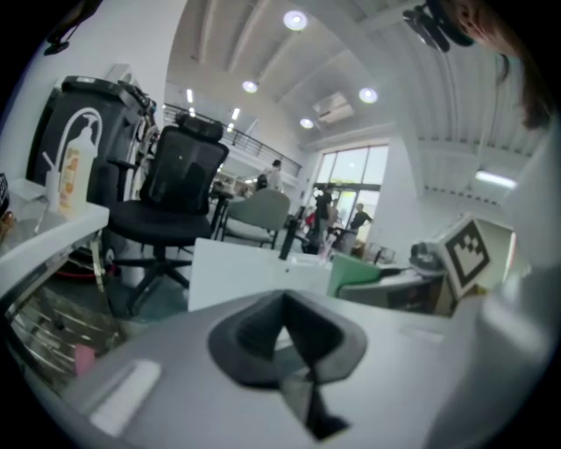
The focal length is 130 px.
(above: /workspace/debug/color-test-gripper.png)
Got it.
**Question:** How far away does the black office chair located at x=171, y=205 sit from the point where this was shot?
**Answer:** Looking through the camera, the black office chair located at x=171, y=205 is about 715 millimetres away.

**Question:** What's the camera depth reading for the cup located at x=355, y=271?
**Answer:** The camera's distance to the cup located at x=355, y=271 comes out to 138 millimetres.

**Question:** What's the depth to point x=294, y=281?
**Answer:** In this image, the depth of point x=294, y=281 is roughly 412 millimetres.

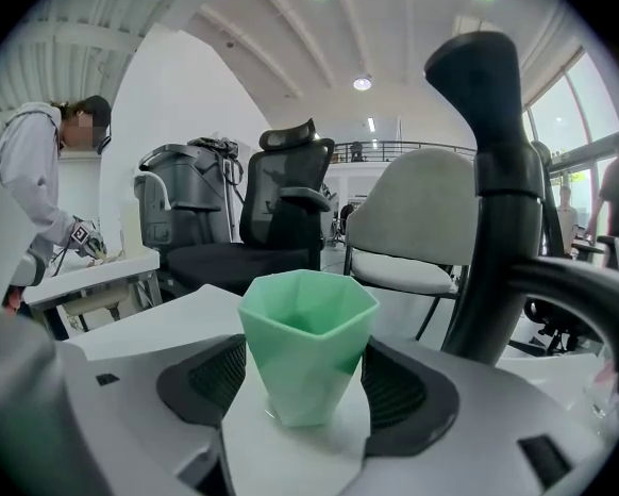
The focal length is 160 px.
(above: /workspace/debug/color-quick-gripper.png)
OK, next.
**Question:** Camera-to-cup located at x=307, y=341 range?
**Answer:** Looking through the camera, the cup located at x=307, y=341 is about 48 millimetres away.

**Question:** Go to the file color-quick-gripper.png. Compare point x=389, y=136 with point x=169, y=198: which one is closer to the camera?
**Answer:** Of point x=169, y=198 and point x=389, y=136, the one nearer the lens is point x=169, y=198.

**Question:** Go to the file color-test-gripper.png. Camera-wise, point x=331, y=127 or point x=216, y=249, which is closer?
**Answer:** When point x=331, y=127 and point x=216, y=249 are compared by distance to the camera, the closer is point x=216, y=249.

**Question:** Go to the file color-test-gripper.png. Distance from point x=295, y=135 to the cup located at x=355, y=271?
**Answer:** The vector from the cup located at x=355, y=271 to point x=295, y=135 has a length of 7559 millimetres.

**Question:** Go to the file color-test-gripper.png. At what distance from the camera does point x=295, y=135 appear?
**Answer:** The depth of point x=295, y=135 is 6065 millimetres.

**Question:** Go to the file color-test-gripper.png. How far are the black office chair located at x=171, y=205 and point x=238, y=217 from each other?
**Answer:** Between the black office chair located at x=171, y=205 and point x=238, y=217, the distance is 465 millimetres.

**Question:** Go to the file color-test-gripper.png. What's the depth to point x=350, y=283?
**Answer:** The range from the camera to point x=350, y=283 is 137 millimetres.

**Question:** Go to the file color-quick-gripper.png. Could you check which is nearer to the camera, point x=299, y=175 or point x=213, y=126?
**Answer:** Checking point x=299, y=175 against point x=213, y=126, the one with less depth is point x=299, y=175.

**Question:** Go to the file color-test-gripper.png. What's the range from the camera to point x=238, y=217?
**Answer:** Point x=238, y=217 lies at roughly 843 millimetres from the camera.

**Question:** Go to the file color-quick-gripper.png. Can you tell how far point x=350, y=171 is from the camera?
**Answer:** Point x=350, y=171 lies at roughly 4846 millimetres from the camera.

